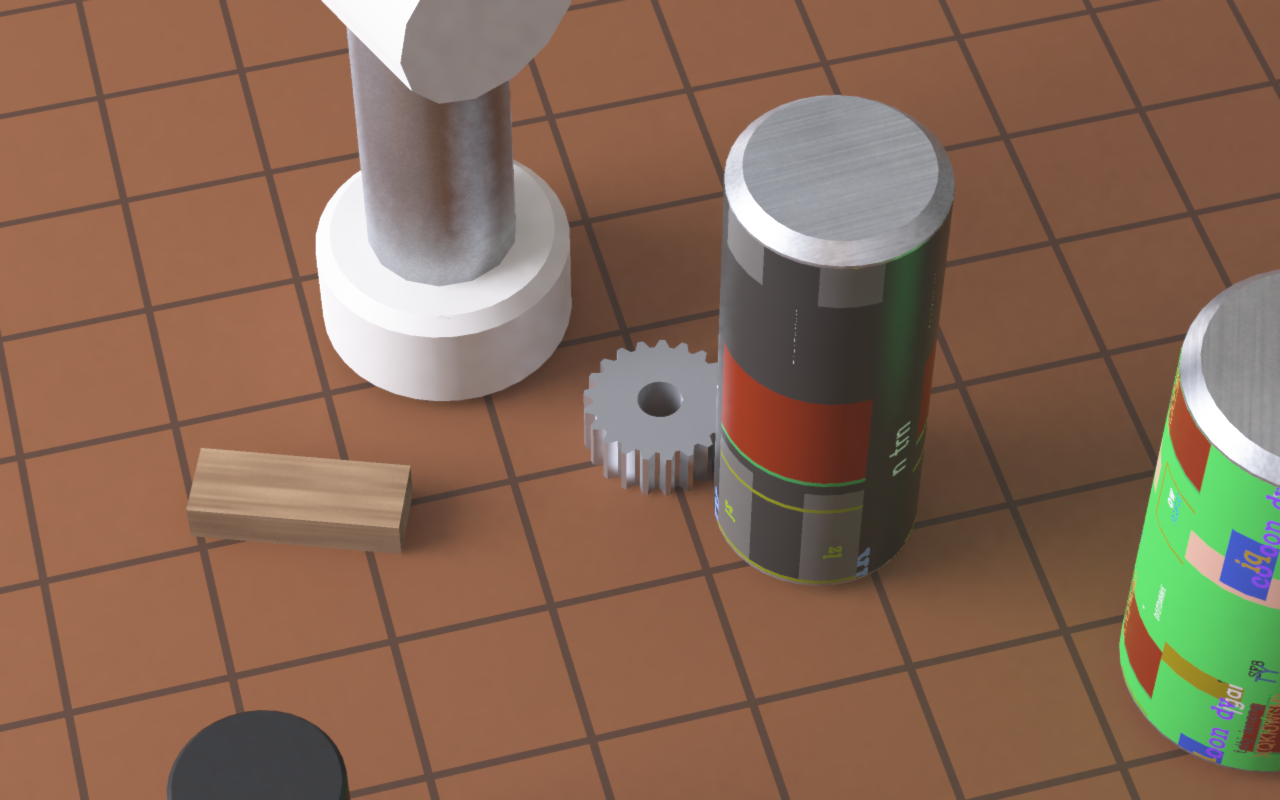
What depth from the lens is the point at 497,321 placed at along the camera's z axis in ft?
2.740

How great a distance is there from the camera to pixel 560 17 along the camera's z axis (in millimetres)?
775

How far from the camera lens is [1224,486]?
0.708m

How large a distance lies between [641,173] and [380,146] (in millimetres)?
126

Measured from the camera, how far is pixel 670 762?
2.590 feet

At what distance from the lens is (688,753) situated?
791mm

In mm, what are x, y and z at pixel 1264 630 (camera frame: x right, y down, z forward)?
(144, 53, 736)

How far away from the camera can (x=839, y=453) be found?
2.536ft

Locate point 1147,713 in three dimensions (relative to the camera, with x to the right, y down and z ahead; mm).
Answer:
(126, 78, 790)

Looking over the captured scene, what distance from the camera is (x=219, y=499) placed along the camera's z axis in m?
0.825

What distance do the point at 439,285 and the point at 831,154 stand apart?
14.5cm

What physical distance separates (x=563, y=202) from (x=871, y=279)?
0.197 meters

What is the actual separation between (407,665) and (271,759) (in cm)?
10.8

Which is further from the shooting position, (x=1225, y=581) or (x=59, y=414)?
(x=59, y=414)

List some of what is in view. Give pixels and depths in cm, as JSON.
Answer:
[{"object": "block", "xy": [300, 500], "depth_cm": 82.4}, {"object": "gear", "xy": [653, 417], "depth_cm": 83.6}]

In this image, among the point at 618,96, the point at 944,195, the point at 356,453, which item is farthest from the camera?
the point at 618,96

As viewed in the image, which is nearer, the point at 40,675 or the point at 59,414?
the point at 40,675

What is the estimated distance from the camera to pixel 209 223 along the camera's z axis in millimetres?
898
